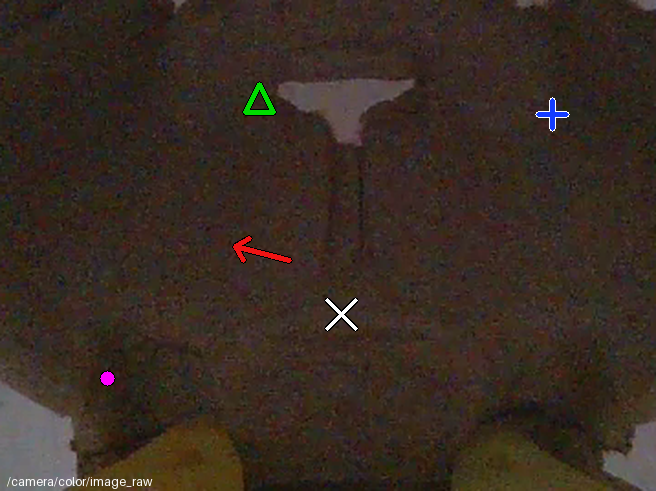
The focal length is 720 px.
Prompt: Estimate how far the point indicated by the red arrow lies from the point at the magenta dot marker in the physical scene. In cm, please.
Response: Approx. 2.2 centimetres

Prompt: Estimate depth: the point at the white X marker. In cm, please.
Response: Approx. 8.3 centimetres

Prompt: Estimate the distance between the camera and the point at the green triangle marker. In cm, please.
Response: Approx. 10.3 centimetres

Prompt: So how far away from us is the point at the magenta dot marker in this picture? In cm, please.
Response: Approx. 8.8 centimetres

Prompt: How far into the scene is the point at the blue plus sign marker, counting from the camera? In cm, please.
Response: Approx. 9.4 centimetres

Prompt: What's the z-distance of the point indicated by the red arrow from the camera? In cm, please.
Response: Approx. 9.1 centimetres

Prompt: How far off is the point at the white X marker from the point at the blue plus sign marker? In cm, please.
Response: Approx. 3.9 centimetres

